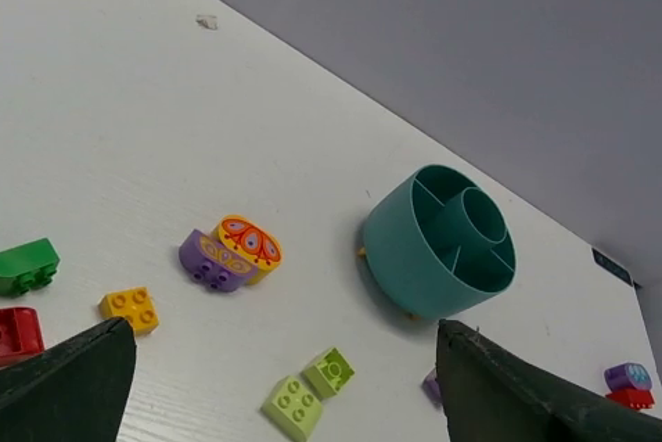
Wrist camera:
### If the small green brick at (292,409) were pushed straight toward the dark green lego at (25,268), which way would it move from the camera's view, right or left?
Left.

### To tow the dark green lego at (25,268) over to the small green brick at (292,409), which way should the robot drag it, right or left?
Right.

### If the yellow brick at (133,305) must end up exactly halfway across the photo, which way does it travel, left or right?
Right.

